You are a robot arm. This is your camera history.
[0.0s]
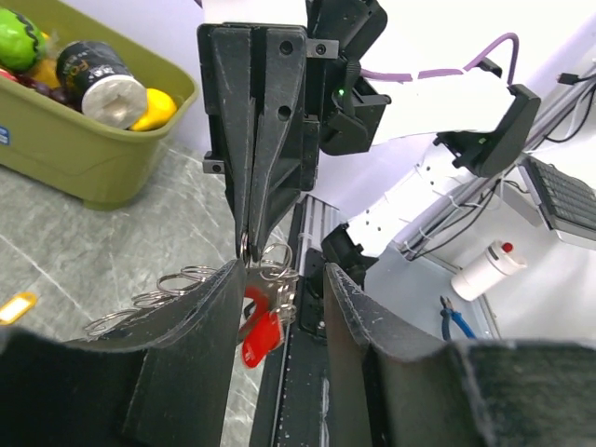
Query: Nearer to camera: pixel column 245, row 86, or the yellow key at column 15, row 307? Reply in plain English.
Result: Should be pixel column 245, row 86.
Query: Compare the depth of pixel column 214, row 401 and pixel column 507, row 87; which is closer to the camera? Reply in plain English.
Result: Pixel column 214, row 401 sits closer.
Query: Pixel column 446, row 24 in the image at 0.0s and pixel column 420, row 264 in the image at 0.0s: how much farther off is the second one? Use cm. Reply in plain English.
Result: Around 28.4 cm deeper.
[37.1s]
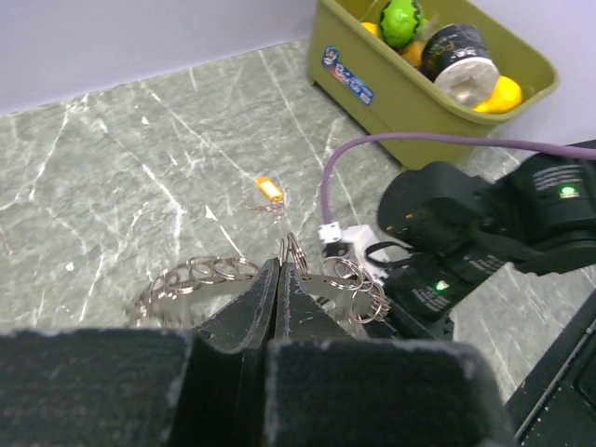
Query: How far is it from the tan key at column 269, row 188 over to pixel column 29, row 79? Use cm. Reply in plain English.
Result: Close to 36.8 cm.
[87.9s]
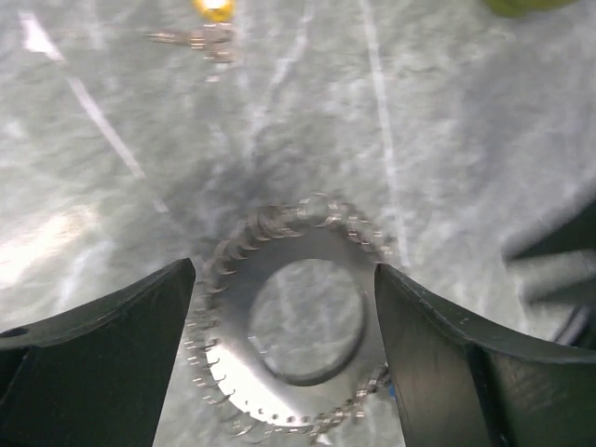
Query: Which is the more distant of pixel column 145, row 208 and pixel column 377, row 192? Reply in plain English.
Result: Pixel column 377, row 192 lies farther out.
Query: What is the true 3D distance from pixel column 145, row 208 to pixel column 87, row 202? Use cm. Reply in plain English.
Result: Around 3.0 cm.
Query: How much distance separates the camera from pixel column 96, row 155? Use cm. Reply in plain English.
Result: The depth is 20.1 cm.
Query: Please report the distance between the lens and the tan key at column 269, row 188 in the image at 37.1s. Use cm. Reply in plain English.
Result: About 54.1 cm.
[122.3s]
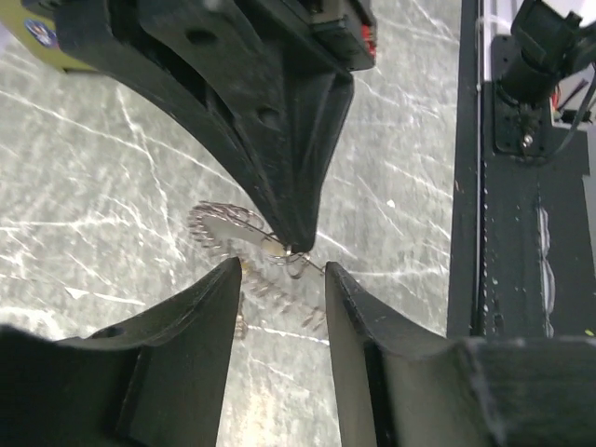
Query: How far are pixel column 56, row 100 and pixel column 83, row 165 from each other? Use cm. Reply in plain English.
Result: About 13.1 cm.
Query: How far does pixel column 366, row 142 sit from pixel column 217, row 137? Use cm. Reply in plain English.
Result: Around 37.9 cm.
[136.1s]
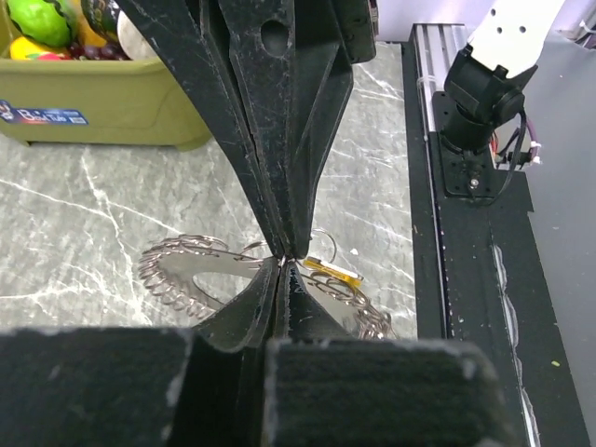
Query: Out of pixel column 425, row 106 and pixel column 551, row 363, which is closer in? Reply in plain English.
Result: Pixel column 551, row 363, I think.
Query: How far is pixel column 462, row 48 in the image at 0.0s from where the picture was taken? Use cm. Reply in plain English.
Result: I'd estimate 69.1 cm.
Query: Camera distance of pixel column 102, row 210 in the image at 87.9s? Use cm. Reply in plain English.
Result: I'd estimate 20.3 cm.
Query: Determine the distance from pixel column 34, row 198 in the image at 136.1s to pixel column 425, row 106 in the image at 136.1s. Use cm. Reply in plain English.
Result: Straight line: 59.7 cm.
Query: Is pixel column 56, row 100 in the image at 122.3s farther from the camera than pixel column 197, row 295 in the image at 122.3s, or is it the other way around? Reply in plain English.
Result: That would be pixel column 56, row 100 in the image at 122.3s.
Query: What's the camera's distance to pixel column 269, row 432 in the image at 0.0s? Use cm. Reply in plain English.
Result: Approximately 46.4 cm.
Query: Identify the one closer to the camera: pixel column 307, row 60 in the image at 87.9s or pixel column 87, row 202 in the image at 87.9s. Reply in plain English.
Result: Pixel column 87, row 202 in the image at 87.9s.
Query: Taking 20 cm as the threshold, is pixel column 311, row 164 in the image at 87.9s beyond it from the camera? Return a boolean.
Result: True
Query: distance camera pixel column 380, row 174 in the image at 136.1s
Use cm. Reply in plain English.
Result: 51.3 cm, roughly.
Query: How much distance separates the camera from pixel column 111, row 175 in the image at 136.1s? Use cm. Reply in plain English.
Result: Looks like 52.5 cm.
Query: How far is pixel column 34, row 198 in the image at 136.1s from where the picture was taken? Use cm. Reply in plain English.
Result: Around 50.8 cm.
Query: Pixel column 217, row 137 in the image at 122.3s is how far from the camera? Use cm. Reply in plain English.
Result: About 12.4 cm.
